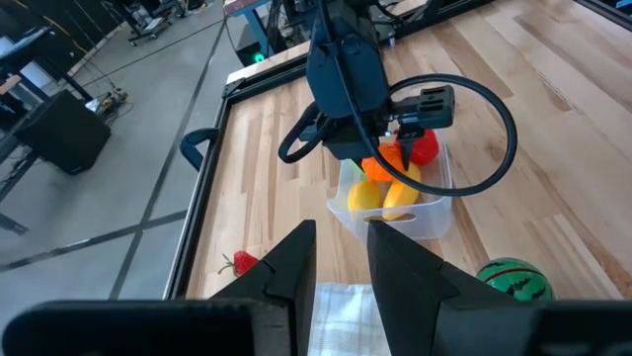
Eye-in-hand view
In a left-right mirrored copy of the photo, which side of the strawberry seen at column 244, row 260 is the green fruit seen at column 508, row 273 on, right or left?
left

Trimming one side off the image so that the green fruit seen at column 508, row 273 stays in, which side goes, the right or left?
left

